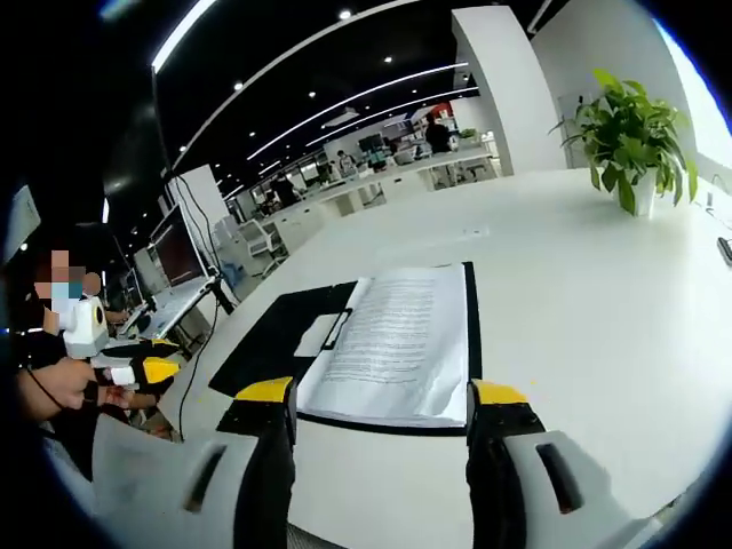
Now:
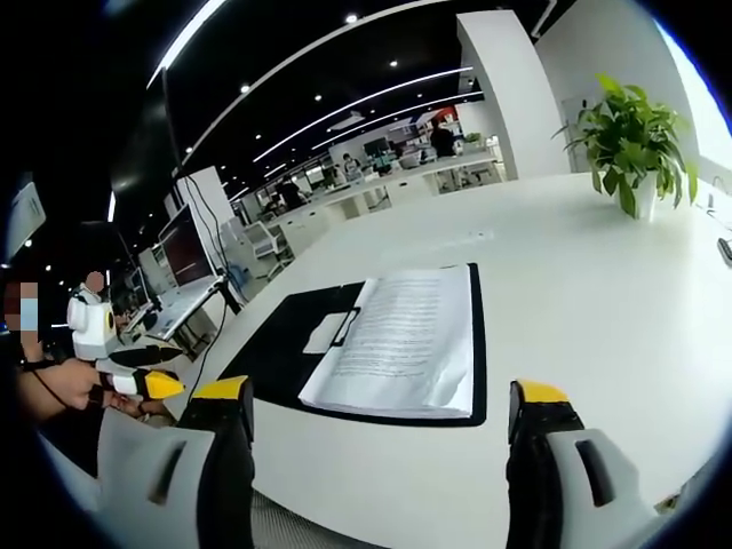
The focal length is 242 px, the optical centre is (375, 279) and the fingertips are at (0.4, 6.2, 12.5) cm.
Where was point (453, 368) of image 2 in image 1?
[446, 375]
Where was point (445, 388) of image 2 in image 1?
[438, 396]
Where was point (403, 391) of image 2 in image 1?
[395, 399]
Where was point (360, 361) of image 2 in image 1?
[351, 367]
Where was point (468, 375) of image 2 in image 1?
[462, 383]
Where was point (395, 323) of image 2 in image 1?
[387, 325]
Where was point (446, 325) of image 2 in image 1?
[440, 328]
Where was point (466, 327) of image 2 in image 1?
[460, 331]
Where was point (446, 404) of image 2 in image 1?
[439, 413]
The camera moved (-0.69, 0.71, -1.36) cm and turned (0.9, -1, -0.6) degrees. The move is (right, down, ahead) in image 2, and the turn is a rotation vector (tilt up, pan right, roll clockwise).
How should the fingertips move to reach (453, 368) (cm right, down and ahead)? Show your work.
Same point in image 1: (446, 375)
Lens distortion: small
Corrected for the turn = (446, 375) rotated by (-0.9, 1, 0.6) degrees = (450, 381)
Shift in y = 381 - 368 = 13 px
Pixels from centre = 381 - 279 = 102 px
Depth = (focal length * move down - pixels from centre * move ahead) / shift = (242 * 0.71 - 102 * (-1.36)) / 13 = (171.82 - (-138.72)) / 13 = 310.54 / 13 = 23.9 cm
Right of the camera ~ 8.4 cm
Down from the camera ~ 9.6 cm
Offset = (right, down, depth) - fingertips = (8.4, 9.6, 23.9) - (0.4, 6.2, 12.5) = (8.0, 3.4, 11.4) cm
Is that point where the fingertips would close? no
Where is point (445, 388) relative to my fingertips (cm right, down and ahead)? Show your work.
Same point in image 1: (438, 396)
Lens distortion: too large to triangulate
Estimated depth ~ 22.1 cm
Right of the camera ~ 7.1 cm
Down from the camera ~ 11.1 cm
Offset = (right, down, depth) - fingertips = (7.1, 11.1, 22.1) - (0.4, 6.2, 12.5) = (6.7, 4.9, 9.6) cm
Is that point where the fingertips would close? no
